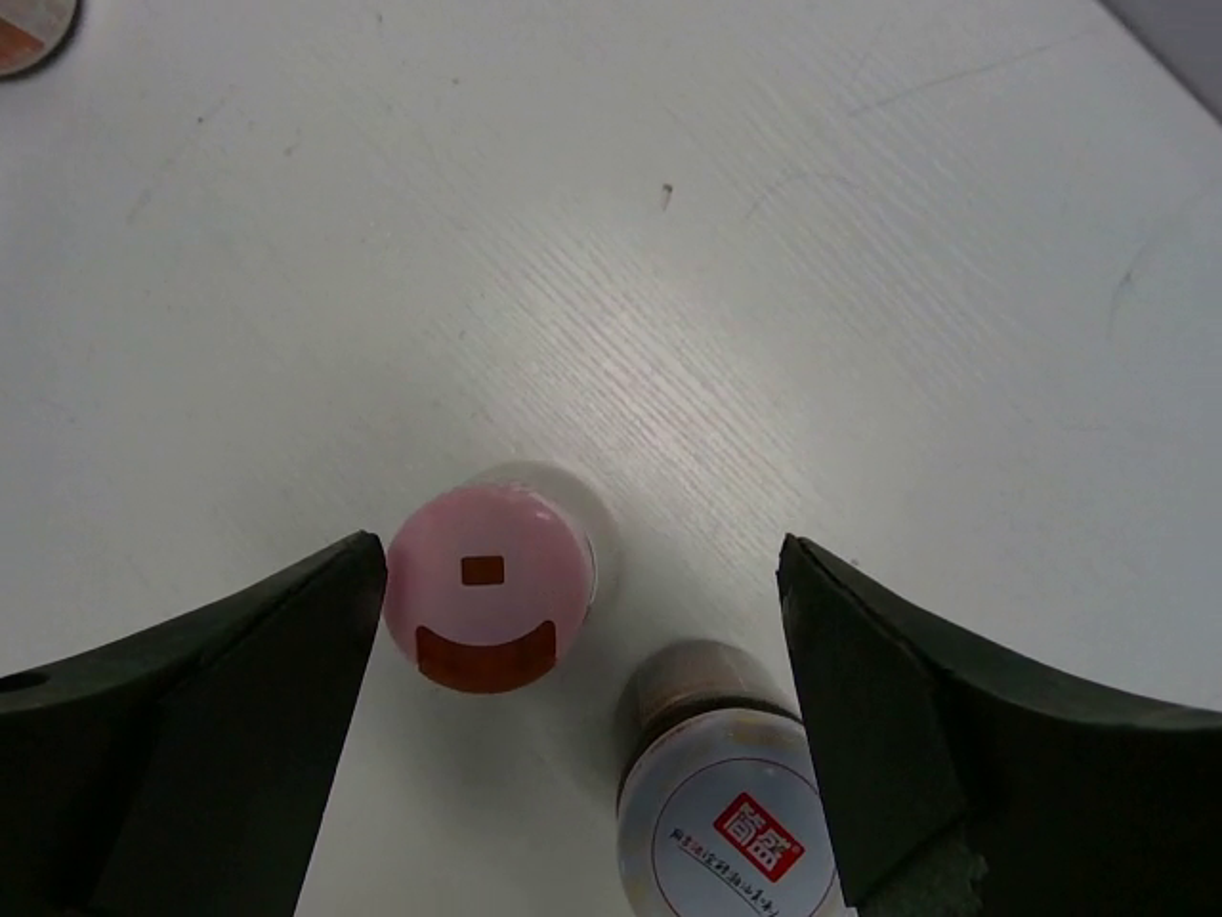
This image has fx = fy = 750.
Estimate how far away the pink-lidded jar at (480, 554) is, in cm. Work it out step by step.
Actual size ≈ 4.5 cm
Edges: (429, 503), (571, 645)
Size in pixels = √((571 − 429)² + (645 − 503)²) = 201 px
Depth = focal length × actual size ÷ size in pixels = 750 × 4.5 ÷ 201 = 16.8 cm
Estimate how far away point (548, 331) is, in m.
0.28
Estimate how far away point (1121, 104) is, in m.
0.28
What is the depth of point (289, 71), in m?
0.28
